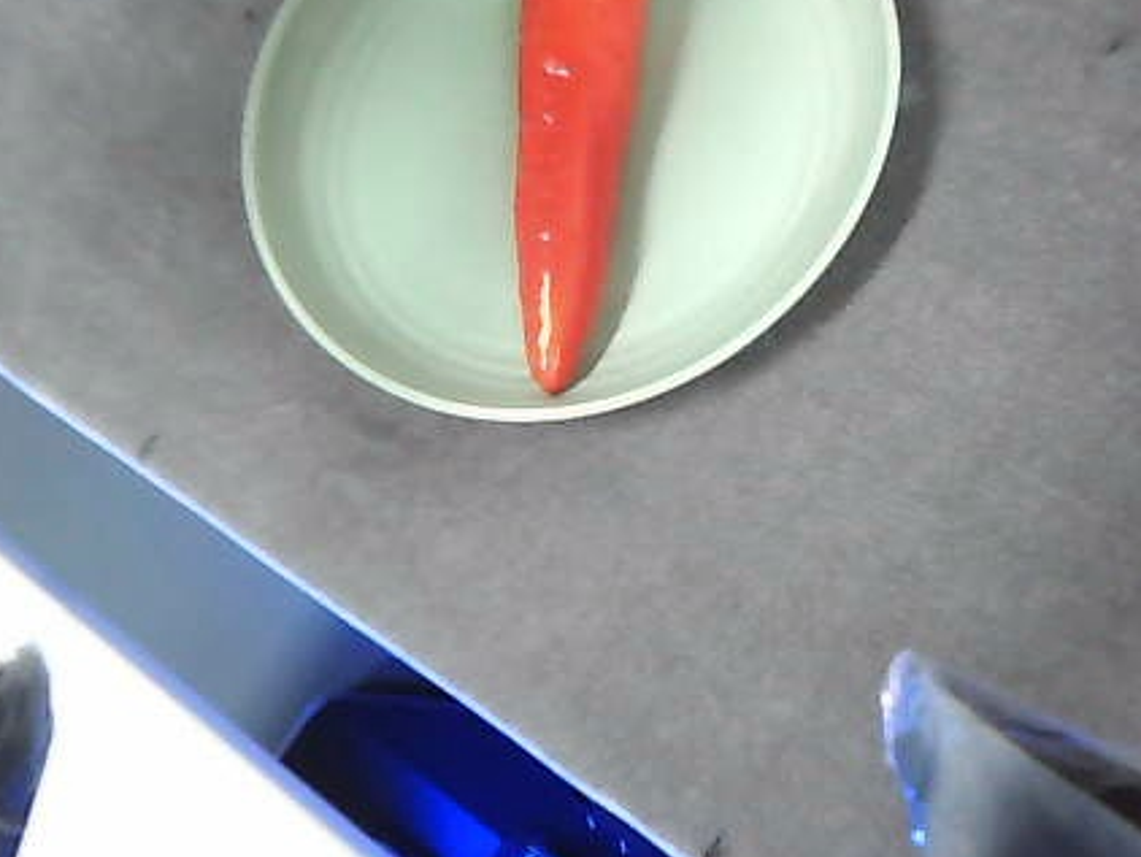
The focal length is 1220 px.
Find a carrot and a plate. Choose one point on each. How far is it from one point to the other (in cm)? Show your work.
Carrot: pixel (569, 104), depth ≈ 34.5 cm
Plate: pixel (782, 163), depth ≈ 35.9 cm
Gap across the image ≈ 6.5 cm
Depth gap = 35.9 - 34.5 = 1.4 cm
Straight-line distance = √(gap across the image² + depth gap²) = √(6.5² + 1.4²) = 6.6 cm
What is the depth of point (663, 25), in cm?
38.5
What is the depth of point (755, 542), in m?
0.339
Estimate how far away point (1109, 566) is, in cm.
31.0
